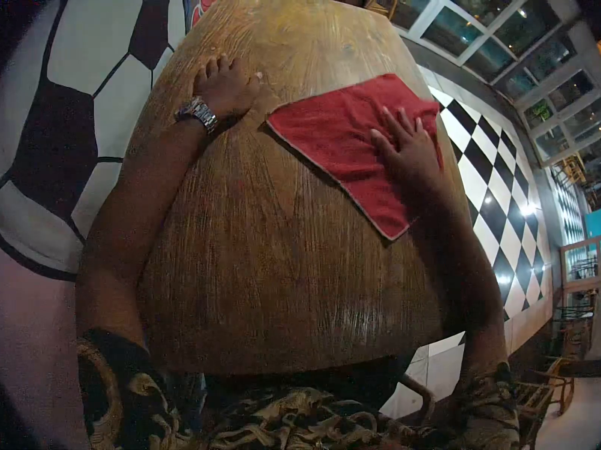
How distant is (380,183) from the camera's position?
34.3 centimetres

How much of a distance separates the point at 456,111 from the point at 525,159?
1.40m

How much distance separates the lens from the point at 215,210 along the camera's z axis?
0.29 meters

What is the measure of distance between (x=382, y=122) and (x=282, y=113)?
7.10 inches

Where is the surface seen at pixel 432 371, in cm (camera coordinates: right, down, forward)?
(77.2, 88.8, 100.7)

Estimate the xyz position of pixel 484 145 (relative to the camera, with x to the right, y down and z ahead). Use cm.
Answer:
(177.4, -79.9, 162.1)

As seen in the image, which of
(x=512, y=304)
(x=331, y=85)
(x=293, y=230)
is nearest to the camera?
(x=293, y=230)

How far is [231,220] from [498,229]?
207.7 cm

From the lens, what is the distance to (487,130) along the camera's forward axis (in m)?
1.76

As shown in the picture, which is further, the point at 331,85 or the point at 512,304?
the point at 512,304

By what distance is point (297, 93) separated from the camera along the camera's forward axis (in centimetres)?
36.4

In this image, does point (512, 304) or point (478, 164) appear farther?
point (478, 164)

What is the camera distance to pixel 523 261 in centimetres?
136.2

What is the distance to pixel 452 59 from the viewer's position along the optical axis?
2128mm

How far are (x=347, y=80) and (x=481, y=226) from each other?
160.1 cm

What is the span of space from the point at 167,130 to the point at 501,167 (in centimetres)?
266.7

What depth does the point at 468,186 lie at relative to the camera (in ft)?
4.54

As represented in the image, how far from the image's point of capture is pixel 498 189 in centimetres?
148.2

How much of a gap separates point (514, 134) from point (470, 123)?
3.857 feet

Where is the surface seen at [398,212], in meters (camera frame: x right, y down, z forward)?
(0.151, -0.020, 0.335)

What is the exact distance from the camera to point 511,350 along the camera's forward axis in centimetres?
101.8

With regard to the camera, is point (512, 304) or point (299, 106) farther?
point (512, 304)

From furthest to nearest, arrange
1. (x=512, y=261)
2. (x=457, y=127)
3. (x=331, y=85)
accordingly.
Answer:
(x=457, y=127)
(x=512, y=261)
(x=331, y=85)
